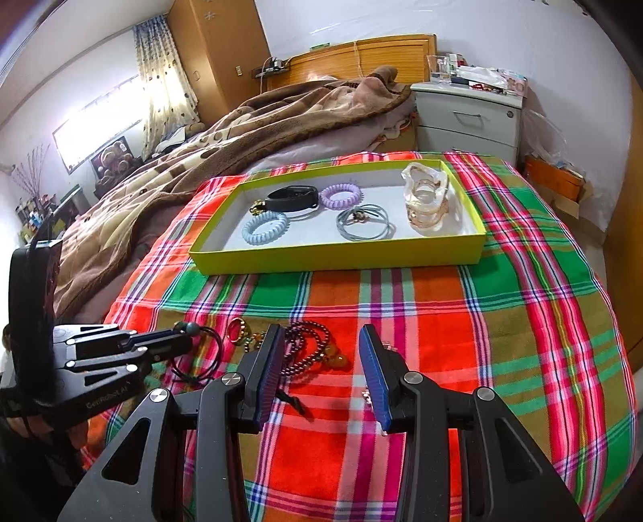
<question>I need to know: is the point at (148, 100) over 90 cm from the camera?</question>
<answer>Yes</answer>
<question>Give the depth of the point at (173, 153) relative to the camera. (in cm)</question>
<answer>Around 110.6 cm</answer>
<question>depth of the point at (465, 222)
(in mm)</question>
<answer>Around 203 mm</answer>
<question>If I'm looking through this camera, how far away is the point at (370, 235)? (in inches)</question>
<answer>Around 9.2 in</answer>
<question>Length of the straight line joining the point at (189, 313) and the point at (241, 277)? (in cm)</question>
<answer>Around 6.4 cm</answer>
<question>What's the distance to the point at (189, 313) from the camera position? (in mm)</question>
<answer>Around 212 mm</answer>
